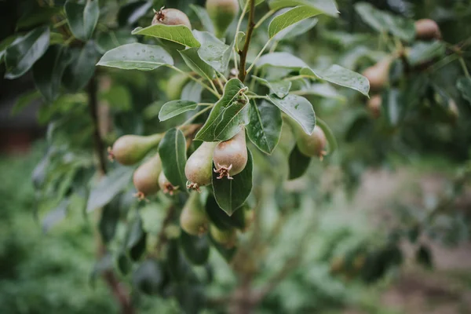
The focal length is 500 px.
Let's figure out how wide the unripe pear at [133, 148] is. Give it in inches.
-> 1.0 inches.
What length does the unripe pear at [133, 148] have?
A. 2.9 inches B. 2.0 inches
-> B. 2.0 inches
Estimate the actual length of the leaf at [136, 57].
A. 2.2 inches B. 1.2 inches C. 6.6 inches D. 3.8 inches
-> A. 2.2 inches
